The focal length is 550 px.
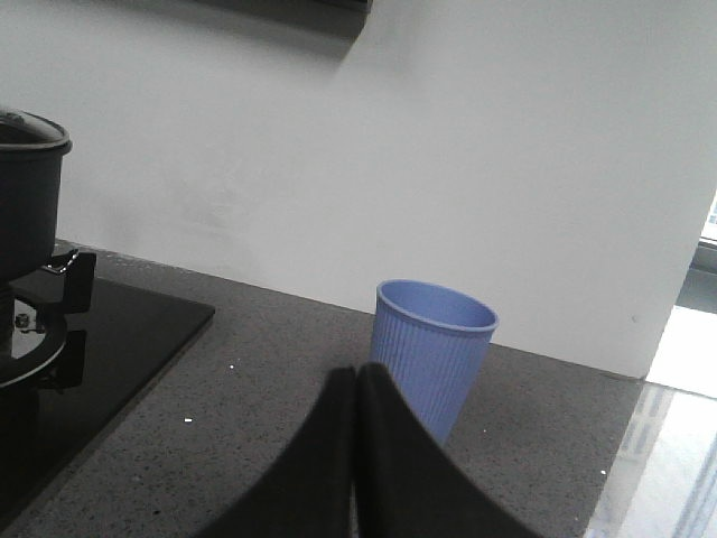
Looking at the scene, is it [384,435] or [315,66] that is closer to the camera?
[384,435]

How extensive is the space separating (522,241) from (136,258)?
0.420m

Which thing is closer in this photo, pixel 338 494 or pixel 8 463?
pixel 338 494

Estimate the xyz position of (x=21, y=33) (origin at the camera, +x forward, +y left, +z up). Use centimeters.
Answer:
(57.3, 35.4, 23.2)

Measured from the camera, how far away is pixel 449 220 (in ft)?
1.891

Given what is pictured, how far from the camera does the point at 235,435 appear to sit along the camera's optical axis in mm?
352

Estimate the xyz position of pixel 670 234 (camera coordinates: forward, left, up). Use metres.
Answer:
(0.553, -0.308, 0.023)

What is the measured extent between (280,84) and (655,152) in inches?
14.86

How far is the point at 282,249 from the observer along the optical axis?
23.80 inches

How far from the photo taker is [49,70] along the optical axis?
580mm

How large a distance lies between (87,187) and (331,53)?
305 mm

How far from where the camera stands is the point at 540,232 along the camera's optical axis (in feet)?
1.861

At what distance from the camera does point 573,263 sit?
22.52 inches

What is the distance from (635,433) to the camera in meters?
0.481

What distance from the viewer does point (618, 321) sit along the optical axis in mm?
582

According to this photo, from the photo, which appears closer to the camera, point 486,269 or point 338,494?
point 338,494

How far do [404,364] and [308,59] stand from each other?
35.4 cm

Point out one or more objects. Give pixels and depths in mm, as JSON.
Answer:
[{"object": "pale blue ribbed plastic cup", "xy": [434, 356], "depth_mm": 338}]
